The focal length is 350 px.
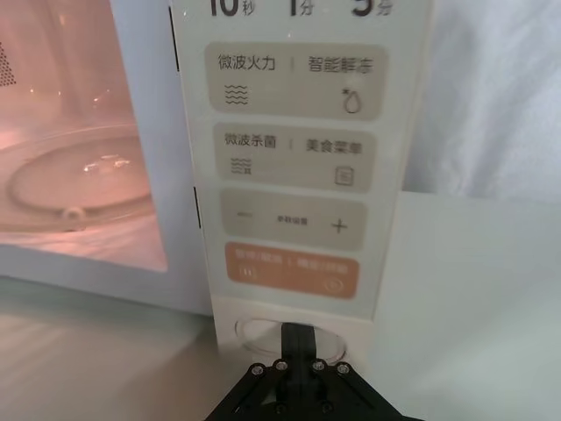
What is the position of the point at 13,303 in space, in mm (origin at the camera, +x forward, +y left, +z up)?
(251, 196, -66)

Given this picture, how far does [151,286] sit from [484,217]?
329mm

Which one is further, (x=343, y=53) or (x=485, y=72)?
(x=485, y=72)

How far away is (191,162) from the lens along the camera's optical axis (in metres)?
0.138

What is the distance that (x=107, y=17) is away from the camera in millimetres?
421

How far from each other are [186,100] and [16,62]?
1.347 ft

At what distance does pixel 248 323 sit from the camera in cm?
17.7

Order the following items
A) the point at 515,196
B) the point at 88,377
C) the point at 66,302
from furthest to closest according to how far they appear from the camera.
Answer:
the point at 515,196 → the point at 66,302 → the point at 88,377

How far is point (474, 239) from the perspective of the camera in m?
0.325

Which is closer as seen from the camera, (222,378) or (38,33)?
(222,378)

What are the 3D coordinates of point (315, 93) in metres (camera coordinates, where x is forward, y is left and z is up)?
(0.112, -0.011, 0.039)

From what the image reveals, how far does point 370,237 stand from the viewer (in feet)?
0.443

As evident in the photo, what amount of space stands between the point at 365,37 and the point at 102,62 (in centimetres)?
45.7

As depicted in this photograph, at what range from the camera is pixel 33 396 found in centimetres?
19.4

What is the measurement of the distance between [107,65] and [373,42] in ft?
1.493

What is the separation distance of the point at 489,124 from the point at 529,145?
57mm

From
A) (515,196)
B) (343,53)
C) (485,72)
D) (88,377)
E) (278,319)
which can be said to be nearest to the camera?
(343,53)

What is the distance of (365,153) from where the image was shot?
0.119 m

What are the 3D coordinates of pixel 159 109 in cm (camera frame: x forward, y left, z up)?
(12.9, 4.5, 3.9)

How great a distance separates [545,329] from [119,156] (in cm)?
40.0

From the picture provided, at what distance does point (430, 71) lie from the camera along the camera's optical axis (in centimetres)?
41.7

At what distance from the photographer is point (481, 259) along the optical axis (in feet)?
0.981

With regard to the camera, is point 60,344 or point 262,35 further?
point 60,344
